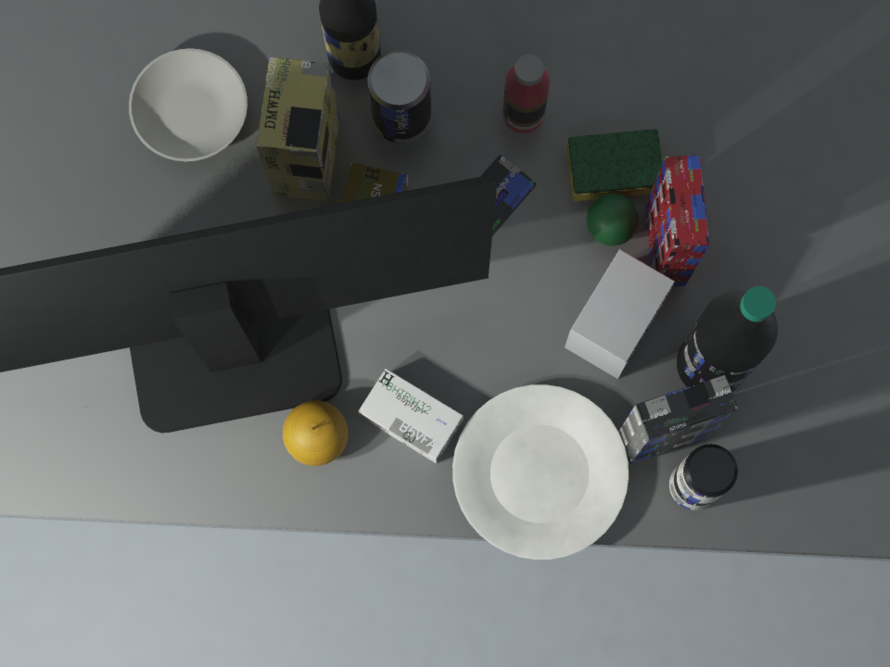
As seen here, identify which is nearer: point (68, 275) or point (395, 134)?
point (68, 275)

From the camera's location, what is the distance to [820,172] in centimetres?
194.3

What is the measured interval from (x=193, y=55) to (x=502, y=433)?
1.784 feet

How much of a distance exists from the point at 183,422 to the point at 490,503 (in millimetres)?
341

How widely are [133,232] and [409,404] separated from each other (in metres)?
0.37

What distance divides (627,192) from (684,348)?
19.8cm

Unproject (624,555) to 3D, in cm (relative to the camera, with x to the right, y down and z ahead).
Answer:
(27.9, 34.5, 272.2)

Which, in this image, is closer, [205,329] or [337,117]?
[205,329]

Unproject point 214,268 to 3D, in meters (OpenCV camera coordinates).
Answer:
(-0.208, -0.059, 1.580)

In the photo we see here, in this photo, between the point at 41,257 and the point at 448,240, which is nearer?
the point at 448,240

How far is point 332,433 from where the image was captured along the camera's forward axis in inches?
71.86

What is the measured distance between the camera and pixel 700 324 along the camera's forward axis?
5.643ft

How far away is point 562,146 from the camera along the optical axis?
1.95 metres

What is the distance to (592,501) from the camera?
1860 millimetres

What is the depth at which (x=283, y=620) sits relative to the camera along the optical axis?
2.70m

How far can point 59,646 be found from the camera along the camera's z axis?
269.6cm

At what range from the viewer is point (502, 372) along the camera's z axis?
1898 millimetres
